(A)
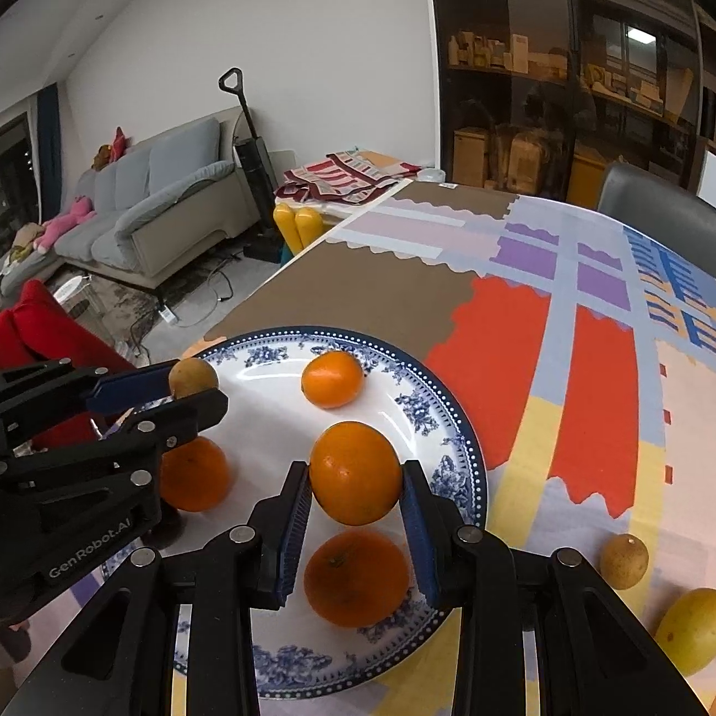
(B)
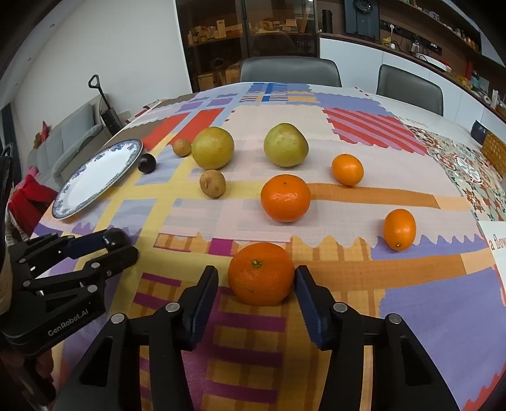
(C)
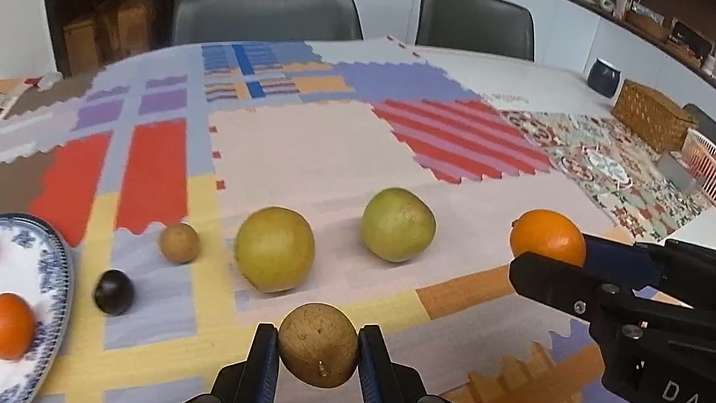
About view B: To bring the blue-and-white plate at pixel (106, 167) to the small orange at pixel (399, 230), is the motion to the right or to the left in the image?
right
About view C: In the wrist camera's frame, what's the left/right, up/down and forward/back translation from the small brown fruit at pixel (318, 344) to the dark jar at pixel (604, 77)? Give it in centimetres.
74.0 cm right, 45.6 cm up and 56.7 cm forward
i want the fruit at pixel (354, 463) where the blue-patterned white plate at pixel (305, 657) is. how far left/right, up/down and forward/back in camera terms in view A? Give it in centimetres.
2.0 cm left, 8.8 cm down and 0.2 cm forward
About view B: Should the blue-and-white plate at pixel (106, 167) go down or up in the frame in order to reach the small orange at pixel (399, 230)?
down
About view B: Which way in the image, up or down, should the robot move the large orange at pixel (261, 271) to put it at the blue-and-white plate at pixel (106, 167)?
up
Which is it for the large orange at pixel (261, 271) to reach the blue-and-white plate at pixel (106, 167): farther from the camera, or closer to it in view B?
farther
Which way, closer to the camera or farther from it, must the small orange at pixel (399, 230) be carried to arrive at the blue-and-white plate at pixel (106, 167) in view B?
farther
